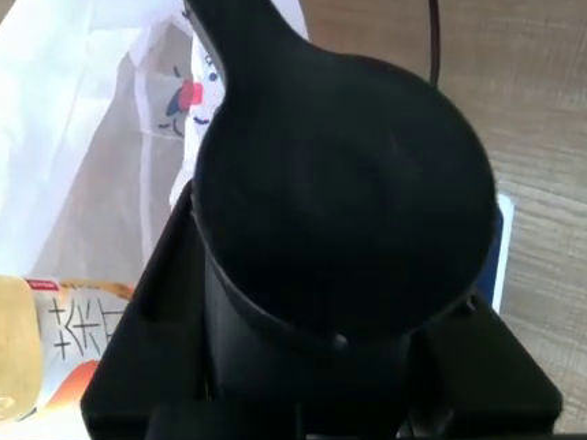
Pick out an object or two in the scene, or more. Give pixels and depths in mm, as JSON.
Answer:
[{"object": "bag", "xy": [44, 142], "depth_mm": 267}]

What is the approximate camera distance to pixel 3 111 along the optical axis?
236 mm

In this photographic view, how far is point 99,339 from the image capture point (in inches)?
8.27

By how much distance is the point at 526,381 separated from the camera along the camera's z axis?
0.252 ft

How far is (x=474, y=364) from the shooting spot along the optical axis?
0.078 meters

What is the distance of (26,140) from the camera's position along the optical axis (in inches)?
10.11

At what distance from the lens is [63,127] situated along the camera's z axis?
273 millimetres
